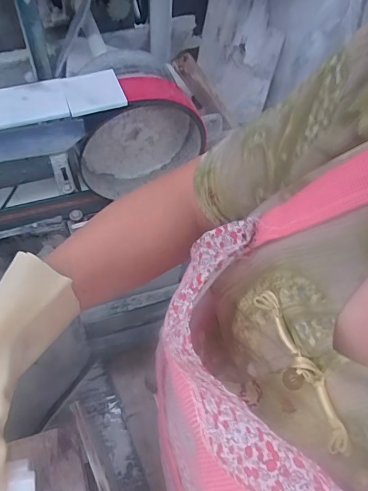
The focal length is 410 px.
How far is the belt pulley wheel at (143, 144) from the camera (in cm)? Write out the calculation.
Opposite edges: (80, 170), (196, 108)
Real span ≈ 28.4 cm
Apparent span = √((196 - 80)² + (170 - 108)²) = 132 px
Depth = focal length × real span / apparent span = 410 × 28.4 / 132 = 88.2 cm
